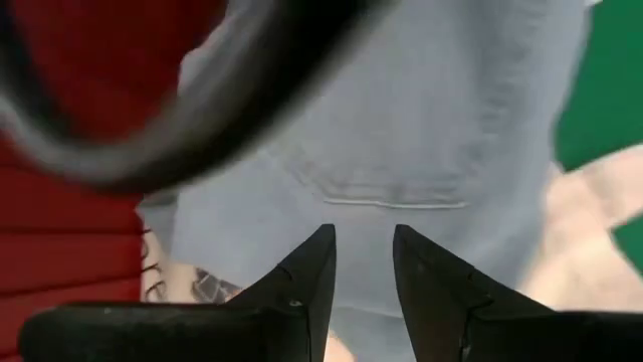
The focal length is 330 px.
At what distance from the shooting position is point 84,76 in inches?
7.20

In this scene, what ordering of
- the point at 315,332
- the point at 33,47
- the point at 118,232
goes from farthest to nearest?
the point at 118,232, the point at 33,47, the point at 315,332

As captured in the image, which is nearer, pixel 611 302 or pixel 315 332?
pixel 315 332

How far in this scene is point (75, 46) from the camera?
17.5 cm

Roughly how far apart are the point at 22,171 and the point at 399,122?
0.197 metres

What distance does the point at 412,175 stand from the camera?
185 millimetres

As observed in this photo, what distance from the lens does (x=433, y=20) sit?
0.180m

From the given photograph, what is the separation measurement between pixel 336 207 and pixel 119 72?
161 millimetres

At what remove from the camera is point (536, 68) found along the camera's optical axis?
0.559 feet

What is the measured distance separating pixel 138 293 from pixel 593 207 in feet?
1.018

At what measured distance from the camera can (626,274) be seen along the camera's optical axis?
178 millimetres

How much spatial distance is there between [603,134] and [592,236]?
0.058m

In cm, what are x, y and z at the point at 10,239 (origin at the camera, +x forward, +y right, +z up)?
(16.3, -15.8, -2.8)

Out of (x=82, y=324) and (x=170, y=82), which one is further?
(x=170, y=82)

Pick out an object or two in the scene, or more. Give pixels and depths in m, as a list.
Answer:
- basket wall (70,241): 0.192 m
- jeans (422,131): 0.183 m

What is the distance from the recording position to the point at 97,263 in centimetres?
21.2

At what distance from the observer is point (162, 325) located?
1.39 inches

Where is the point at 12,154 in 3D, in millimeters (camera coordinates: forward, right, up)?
(155, -150, 14)
